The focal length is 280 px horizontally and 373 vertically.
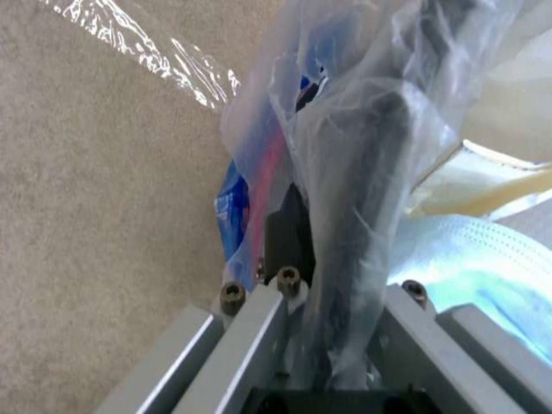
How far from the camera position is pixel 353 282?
8.3 centimetres

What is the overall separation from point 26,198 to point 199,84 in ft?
0.685

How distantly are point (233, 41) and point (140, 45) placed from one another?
10.5 centimetres

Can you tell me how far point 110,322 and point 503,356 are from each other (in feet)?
1.241

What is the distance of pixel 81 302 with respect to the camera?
32.4 centimetres

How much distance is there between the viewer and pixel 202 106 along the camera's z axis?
1.115ft

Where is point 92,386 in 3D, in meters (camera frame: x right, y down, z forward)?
(-0.223, 0.164, 0.338)

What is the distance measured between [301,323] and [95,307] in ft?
1.077

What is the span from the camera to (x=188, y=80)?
332 millimetres

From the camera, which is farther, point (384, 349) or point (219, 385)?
point (384, 349)

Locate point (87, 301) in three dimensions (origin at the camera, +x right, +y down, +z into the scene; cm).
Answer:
(-22.0, 8.3, 32.6)

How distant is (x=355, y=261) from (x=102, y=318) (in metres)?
0.352

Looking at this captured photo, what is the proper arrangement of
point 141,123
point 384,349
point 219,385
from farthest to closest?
1. point 141,123
2. point 384,349
3. point 219,385

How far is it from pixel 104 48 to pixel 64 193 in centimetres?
12.8

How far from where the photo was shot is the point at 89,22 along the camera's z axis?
297mm

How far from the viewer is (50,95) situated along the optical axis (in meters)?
0.294

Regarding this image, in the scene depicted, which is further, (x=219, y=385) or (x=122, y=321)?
(x=122, y=321)

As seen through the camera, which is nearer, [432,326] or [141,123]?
[432,326]

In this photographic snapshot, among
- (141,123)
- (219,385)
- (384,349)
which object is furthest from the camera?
(141,123)

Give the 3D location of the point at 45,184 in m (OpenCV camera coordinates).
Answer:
(-0.251, -0.019, 0.303)

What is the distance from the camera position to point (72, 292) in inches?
12.63

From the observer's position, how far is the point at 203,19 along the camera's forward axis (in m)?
0.329

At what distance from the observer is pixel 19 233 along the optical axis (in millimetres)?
301
